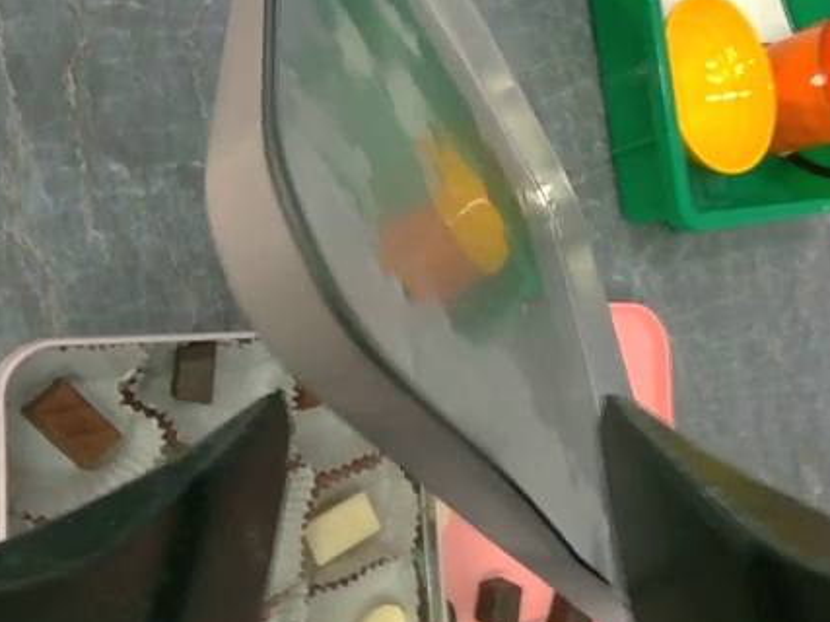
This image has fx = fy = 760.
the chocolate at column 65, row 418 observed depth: 30.5 cm
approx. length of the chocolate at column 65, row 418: 3.6 cm
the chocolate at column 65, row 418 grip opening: 2.1 cm
